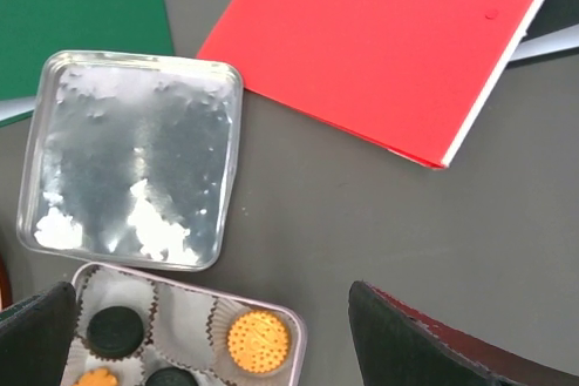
To touch the tin lid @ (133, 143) and then the orange round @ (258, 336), should the gripper travel to the right or left?
=> right
Would the tin lid sit on the left once the photo is rotated through 180 degrees?
=> no
If y counts upward from the bottom of the image, does min(y of the tin lid, y of the orange round) equal the y of the tin lid?
=> no
